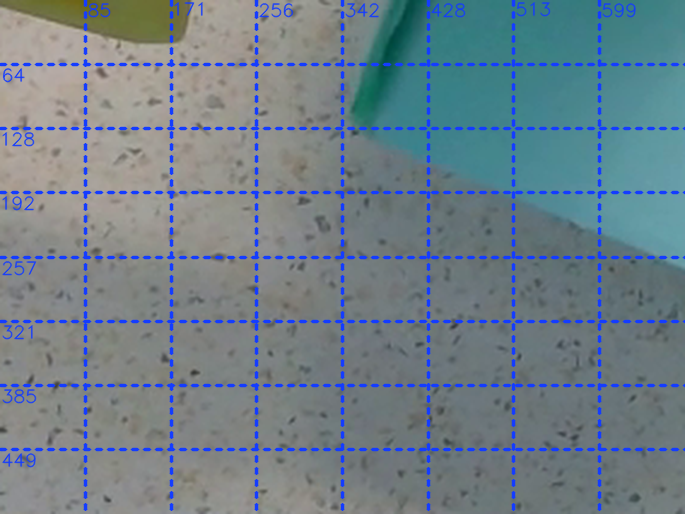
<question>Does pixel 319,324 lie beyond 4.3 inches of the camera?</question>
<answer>Yes.</answer>
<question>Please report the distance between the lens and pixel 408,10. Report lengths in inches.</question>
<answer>That's 5.2 inches.</answer>
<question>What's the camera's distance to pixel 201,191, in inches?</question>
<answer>Looks like 9.9 inches.</answer>
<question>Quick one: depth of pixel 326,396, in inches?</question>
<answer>Somewhere near 10.3 inches.</answer>
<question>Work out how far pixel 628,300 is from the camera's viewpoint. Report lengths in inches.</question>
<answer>10.1 inches or so.</answer>
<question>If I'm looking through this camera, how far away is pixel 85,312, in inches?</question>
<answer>About 10.1 inches.</answer>
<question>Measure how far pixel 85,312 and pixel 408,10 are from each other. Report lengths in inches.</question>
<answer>6.0 inches or so.</answer>
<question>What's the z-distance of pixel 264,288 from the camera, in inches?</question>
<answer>10.1 inches from the camera.</answer>
